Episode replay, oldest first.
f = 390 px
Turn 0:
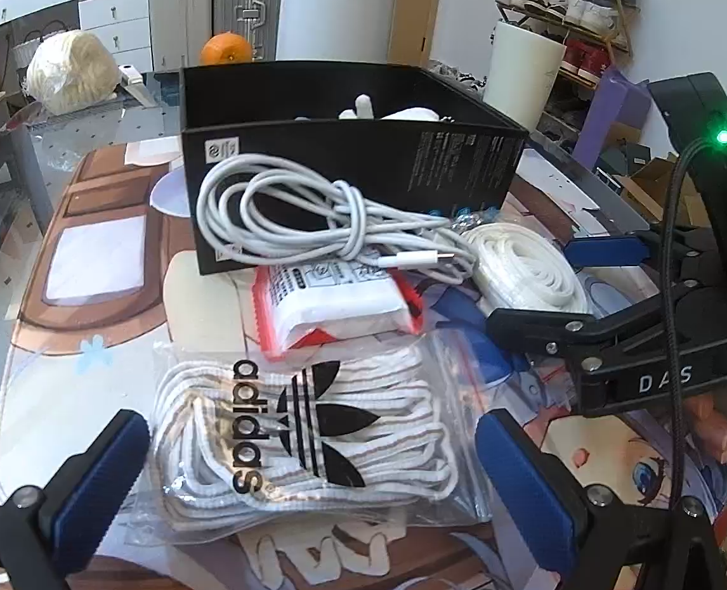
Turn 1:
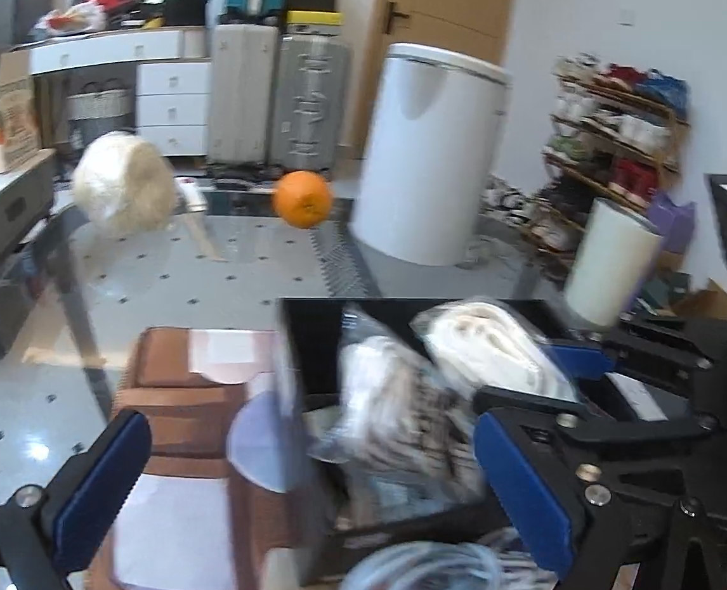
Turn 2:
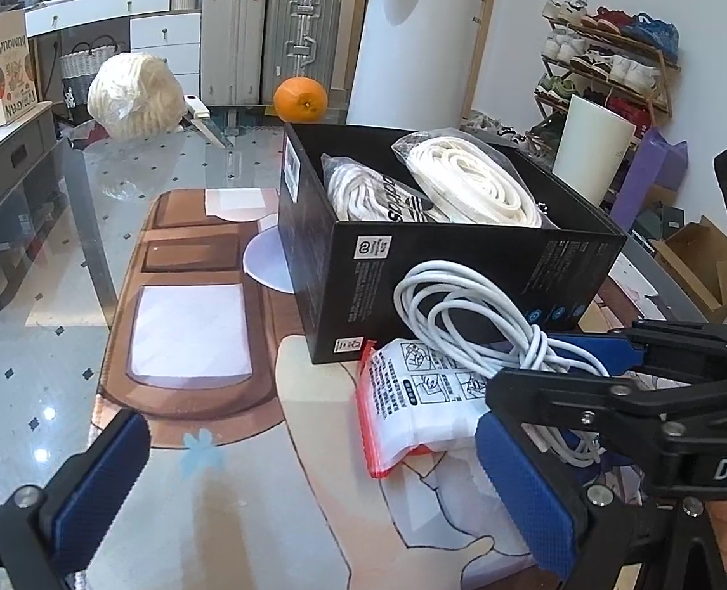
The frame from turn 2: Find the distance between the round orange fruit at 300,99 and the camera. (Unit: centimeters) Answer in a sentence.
The round orange fruit at 300,99 appears at a camera distance of 40.3 cm.
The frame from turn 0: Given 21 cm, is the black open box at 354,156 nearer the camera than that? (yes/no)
Yes.
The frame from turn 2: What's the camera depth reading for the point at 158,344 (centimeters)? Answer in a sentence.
The depth at the point at 158,344 is 16.4 cm.
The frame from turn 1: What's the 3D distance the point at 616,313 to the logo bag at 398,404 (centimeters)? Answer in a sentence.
In the real scene, the point at 616,313 and the logo bag at 398,404 are separated by 35.2 cm, point to point.
